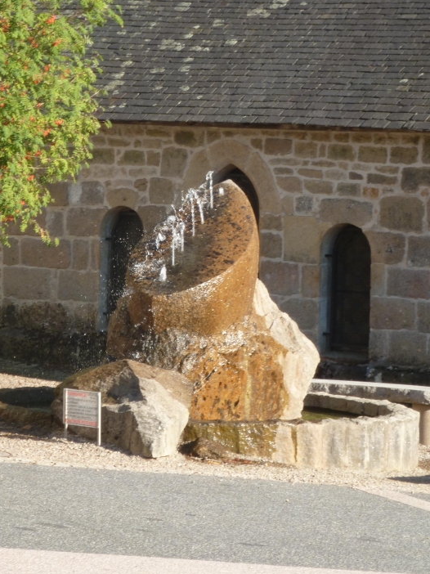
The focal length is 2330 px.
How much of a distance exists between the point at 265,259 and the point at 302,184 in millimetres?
1006

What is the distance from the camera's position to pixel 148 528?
1253 centimetres

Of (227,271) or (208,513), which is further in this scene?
(227,271)

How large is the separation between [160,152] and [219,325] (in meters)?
9.73

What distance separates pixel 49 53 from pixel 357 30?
296 inches

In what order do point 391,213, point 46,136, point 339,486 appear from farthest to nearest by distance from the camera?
point 391,213, point 46,136, point 339,486

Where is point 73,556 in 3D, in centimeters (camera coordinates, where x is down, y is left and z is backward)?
(130, 68, -1133)

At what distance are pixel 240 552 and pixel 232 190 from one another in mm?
7504

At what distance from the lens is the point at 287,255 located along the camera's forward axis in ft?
84.1

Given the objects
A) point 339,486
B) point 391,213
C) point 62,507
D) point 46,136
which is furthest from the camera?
point 391,213

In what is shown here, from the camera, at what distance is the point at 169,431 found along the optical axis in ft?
52.6

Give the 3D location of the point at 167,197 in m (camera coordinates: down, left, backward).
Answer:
(-1.03, 0.55, -26.82)

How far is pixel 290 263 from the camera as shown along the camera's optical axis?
84.0 feet

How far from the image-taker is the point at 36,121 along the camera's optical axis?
1906cm

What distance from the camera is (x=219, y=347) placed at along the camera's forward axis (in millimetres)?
17358

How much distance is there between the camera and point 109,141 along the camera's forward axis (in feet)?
89.7

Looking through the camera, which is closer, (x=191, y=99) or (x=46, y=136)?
(x=46, y=136)

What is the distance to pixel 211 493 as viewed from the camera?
1433 cm

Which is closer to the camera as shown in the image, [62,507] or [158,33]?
[62,507]

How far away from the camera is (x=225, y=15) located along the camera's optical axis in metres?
27.6

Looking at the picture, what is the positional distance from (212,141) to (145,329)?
355 inches

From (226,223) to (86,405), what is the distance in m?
2.67

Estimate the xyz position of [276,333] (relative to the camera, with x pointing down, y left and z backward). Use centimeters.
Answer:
(36, -49, -1843)
